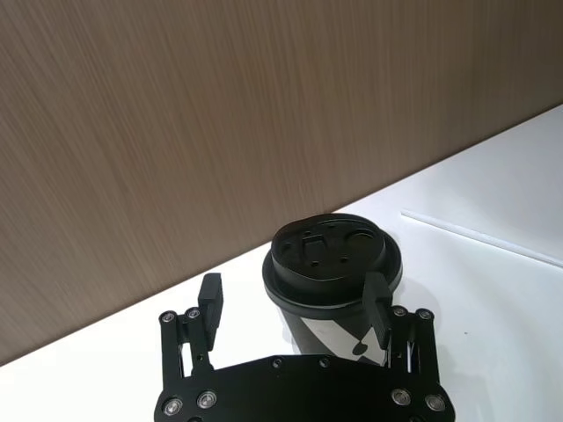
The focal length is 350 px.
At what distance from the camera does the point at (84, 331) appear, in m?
0.353 metres
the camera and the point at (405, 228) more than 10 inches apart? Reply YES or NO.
YES
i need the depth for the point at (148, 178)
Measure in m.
0.333 metres
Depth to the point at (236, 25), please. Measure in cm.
31.7 centimetres
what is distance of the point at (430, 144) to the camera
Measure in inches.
19.5 inches
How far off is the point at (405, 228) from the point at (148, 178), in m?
0.279 metres
